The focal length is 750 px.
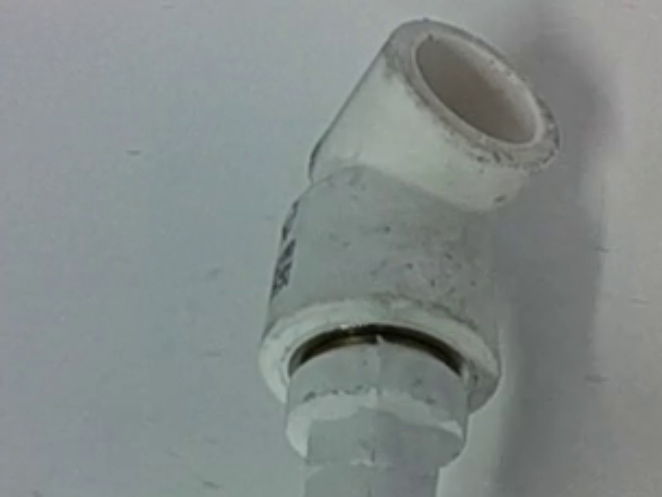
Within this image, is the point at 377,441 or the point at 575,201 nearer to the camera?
the point at 377,441

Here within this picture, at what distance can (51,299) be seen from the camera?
281 millimetres

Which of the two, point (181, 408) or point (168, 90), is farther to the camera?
point (168, 90)

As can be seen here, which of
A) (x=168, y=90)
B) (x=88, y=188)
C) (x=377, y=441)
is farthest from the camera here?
(x=88, y=188)

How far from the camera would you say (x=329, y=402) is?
102 millimetres

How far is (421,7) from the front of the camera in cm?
19.7

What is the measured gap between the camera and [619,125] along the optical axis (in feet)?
0.515

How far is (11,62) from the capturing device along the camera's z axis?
34.8 centimetres

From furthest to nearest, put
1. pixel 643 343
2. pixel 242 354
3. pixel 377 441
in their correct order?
1. pixel 242 354
2. pixel 643 343
3. pixel 377 441

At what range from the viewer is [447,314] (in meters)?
0.105

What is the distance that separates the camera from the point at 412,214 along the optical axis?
0.377 ft

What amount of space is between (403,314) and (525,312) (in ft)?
0.220

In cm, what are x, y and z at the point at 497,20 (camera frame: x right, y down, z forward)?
(4.2, -5.8, 18.1)

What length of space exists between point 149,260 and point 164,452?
6.4 centimetres

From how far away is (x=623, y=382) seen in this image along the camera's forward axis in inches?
5.74

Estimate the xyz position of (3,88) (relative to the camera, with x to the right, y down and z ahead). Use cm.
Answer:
(-16.3, -8.3, 34.7)

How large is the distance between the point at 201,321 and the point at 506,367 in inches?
3.96

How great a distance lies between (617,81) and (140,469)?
0.598 feet

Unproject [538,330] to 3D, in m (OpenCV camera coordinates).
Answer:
(0.046, 0.017, 0.160)

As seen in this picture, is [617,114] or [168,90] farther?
[168,90]

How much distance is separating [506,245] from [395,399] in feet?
0.257

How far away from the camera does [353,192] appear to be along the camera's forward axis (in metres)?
0.118

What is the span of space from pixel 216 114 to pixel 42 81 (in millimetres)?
129
